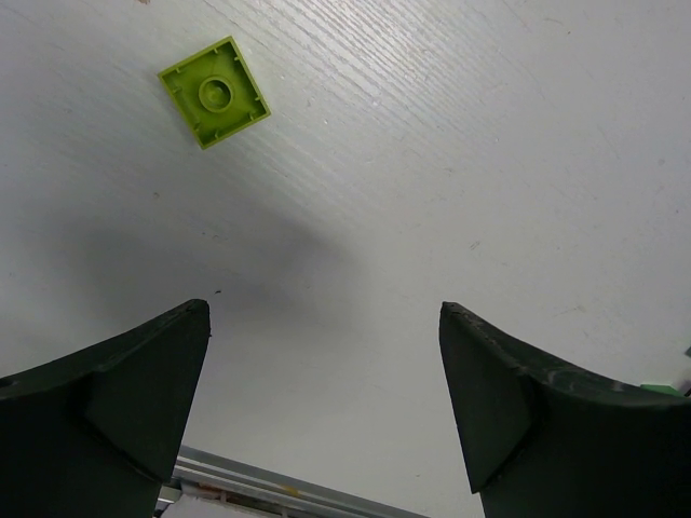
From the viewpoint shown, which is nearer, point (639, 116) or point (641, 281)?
point (639, 116)

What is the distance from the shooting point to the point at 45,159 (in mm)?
180

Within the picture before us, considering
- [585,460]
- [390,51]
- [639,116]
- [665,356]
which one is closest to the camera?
[585,460]

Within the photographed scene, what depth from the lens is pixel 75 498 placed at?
0.08m

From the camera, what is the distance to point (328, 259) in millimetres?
229

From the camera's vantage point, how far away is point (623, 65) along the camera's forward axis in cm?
21.7

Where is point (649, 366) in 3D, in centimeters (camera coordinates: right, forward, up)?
(24.3, 32.6, -8.0)

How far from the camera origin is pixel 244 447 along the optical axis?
0.897 ft

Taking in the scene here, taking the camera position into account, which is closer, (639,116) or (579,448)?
(579,448)

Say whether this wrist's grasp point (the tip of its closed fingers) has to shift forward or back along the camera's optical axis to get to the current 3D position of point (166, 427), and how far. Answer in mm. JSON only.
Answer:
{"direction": "back", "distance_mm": 34}

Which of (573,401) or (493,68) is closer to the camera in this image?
(573,401)

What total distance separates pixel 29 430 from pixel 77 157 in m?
0.15

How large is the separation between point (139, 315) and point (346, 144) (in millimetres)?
137

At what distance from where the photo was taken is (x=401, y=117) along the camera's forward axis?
8.05 inches

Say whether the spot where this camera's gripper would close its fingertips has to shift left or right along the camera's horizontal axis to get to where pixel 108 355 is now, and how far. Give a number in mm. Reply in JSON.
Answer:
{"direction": "left", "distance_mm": 45}

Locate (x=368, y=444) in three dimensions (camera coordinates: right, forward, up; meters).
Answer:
(0.022, 0.296, -0.127)

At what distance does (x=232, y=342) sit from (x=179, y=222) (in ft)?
0.24

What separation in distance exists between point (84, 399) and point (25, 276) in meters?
0.16

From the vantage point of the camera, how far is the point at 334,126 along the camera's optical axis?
20.0cm

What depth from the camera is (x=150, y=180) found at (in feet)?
0.63

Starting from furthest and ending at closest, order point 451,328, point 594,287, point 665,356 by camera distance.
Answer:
point 665,356
point 594,287
point 451,328

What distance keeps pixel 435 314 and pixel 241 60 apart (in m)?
0.18

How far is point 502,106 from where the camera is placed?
0.698ft

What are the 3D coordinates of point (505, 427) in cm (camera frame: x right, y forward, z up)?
(3.6, 9.0, -3.5)

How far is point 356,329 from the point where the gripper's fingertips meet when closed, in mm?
107

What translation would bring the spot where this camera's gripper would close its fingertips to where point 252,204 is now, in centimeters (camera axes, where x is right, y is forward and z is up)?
(-3.6, 5.8, 4.5)

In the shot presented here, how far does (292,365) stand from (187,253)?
92 mm
